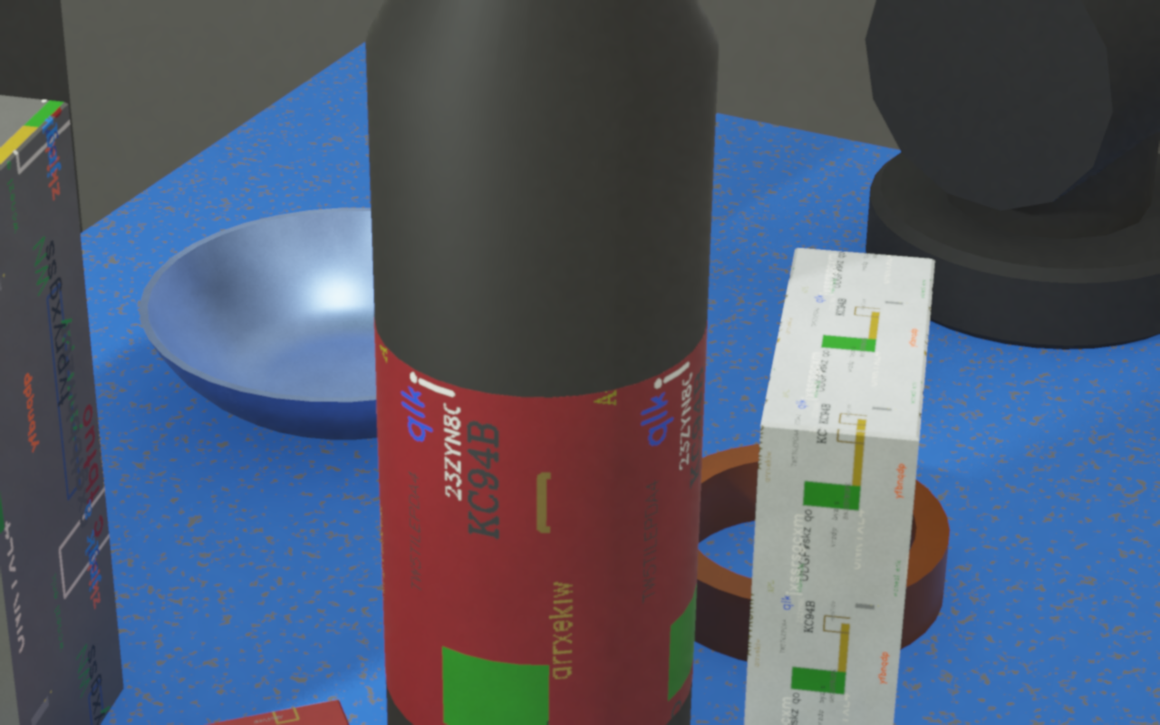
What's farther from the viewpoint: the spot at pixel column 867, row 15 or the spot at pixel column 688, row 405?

The spot at pixel column 867, row 15

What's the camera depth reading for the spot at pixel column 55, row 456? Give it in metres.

0.701 meters

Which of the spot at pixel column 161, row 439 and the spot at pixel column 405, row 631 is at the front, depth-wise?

The spot at pixel column 405, row 631

